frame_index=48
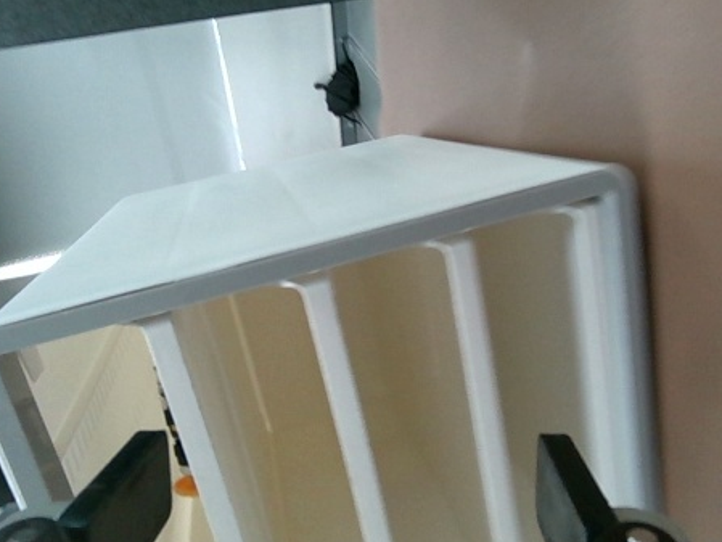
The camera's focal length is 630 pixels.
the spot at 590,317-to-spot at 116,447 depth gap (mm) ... 54
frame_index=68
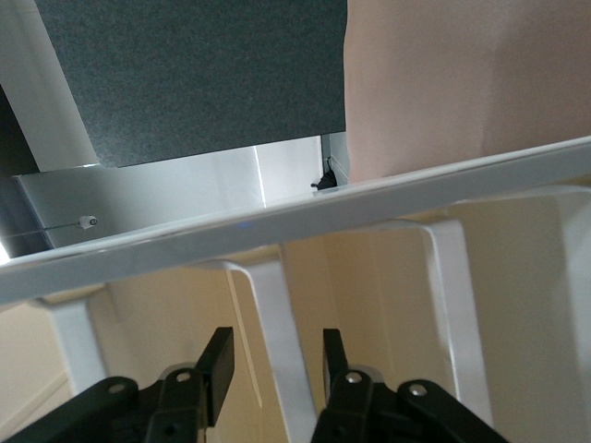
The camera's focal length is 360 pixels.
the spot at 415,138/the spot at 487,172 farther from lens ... spot at 415,138
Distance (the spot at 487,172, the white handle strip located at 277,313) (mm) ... 86
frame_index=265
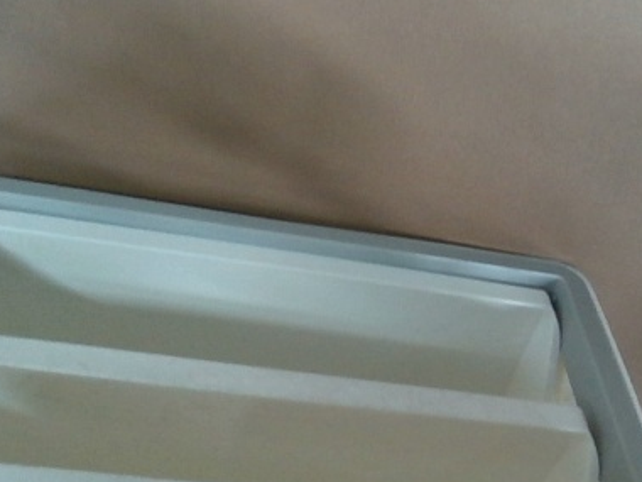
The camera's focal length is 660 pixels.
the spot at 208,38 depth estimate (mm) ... 248
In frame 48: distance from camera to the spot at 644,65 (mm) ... 267
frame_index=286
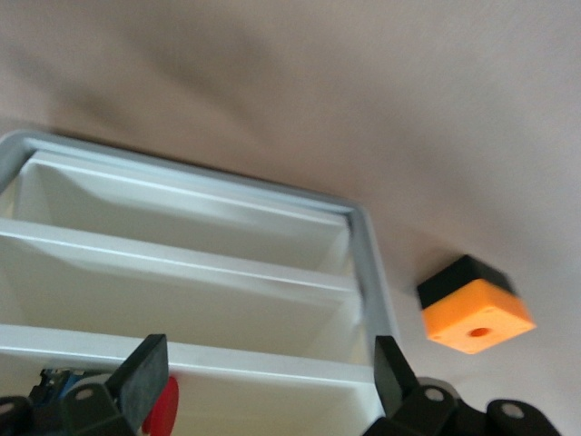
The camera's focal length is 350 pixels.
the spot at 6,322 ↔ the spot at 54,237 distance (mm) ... 95
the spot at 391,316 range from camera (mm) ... 246
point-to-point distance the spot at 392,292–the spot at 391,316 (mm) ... 183
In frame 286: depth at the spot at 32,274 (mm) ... 235
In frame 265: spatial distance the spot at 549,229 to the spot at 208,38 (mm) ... 156
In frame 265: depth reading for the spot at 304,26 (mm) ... 241
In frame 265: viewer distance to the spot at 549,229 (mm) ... 276
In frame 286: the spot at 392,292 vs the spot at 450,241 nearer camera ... spot at 450,241
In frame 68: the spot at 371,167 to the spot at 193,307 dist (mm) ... 331
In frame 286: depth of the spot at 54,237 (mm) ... 214
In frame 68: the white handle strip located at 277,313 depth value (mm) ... 124
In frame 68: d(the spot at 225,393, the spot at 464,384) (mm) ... 96
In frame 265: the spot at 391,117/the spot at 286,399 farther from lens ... spot at 391,117
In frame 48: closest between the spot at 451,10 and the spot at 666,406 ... spot at 666,406
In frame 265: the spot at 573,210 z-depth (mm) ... 269
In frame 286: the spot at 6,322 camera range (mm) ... 252
